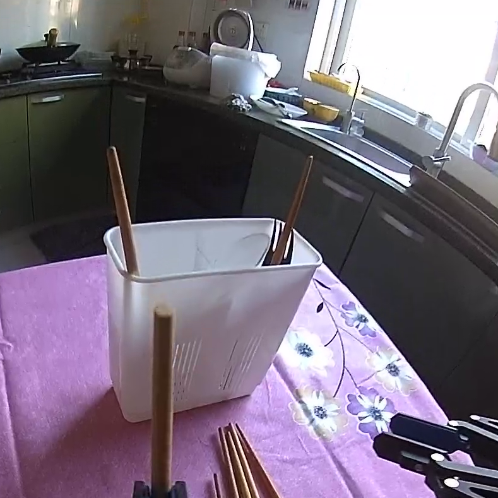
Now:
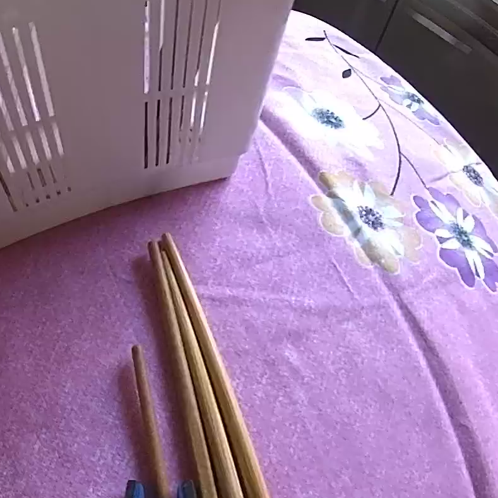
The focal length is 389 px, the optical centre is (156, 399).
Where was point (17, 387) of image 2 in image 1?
hidden
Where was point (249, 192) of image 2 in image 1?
[260, 402]
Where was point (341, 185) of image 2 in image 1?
[306, 395]
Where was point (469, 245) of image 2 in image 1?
[380, 418]
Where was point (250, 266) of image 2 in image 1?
[260, 440]
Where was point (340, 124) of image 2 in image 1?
[310, 353]
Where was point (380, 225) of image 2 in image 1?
[325, 416]
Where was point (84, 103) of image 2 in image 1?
[206, 368]
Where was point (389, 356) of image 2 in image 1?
[324, 480]
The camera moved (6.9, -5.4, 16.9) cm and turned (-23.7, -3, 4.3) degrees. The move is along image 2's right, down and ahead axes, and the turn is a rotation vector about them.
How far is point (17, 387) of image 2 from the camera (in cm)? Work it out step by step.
Same point in image 1: hidden, so can't triangulate
Depth by eye ≈ 13.7 cm
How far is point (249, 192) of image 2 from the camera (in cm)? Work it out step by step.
Same point in image 1: (260, 402)
Lens distortion: too large to triangulate
Depth by eye ≈ 15.9 cm
